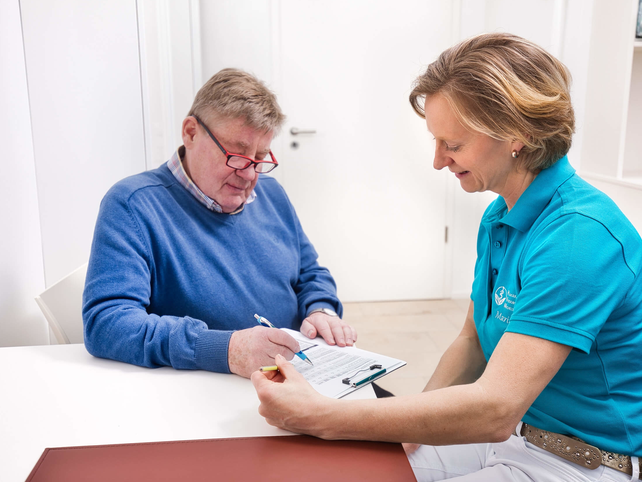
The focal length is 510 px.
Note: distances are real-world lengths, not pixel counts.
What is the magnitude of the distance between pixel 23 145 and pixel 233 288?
77 cm

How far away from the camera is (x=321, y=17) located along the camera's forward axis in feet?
10.3

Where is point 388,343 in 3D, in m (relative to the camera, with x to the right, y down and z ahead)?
(0.38, 0.57, 2.86)

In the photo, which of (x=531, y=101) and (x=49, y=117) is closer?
(x=531, y=101)

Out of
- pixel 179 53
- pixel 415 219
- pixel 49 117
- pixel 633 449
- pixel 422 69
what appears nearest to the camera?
pixel 633 449

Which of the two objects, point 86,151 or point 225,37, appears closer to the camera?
point 86,151

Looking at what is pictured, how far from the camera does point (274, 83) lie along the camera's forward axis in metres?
3.15

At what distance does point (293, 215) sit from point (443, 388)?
0.86 metres

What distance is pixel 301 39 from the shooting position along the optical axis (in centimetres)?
315

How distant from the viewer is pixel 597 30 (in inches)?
88.2

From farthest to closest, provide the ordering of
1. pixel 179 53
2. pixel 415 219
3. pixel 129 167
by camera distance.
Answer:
pixel 415 219 > pixel 179 53 > pixel 129 167

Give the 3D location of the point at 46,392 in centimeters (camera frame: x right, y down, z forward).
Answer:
(-48, 26, 87)

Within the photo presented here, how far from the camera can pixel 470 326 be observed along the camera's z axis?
1212 millimetres

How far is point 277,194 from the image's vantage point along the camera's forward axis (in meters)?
1.57

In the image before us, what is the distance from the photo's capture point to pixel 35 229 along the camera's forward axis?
1553 millimetres

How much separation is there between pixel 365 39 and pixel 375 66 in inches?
6.8

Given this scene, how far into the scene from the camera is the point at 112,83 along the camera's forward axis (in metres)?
1.88

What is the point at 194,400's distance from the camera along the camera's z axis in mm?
852

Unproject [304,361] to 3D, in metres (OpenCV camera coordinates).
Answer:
(-0.03, 0.24, 1.02)

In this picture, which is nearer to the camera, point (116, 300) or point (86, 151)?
point (116, 300)

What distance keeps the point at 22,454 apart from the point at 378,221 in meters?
2.87

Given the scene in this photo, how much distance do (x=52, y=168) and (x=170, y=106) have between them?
3.22 ft

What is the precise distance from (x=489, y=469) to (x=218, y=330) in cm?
59
